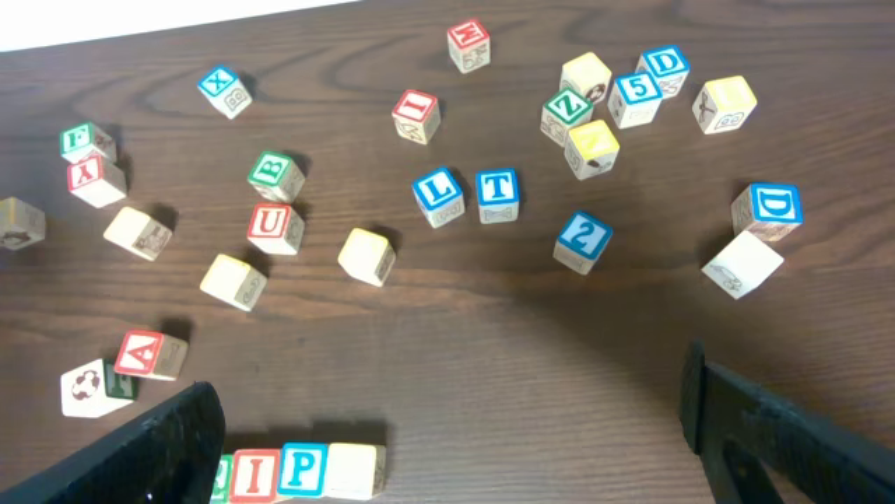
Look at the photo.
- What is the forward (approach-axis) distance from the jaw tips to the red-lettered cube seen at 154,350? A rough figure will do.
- 7 inches
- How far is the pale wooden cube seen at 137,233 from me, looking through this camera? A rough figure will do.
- 14 inches
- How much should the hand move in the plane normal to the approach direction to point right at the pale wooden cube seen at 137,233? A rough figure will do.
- 10 inches to the left, then 3 inches down
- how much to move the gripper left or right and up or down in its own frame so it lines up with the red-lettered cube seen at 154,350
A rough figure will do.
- 8 inches to the left, then 5 inches down
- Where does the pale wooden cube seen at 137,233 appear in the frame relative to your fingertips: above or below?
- above
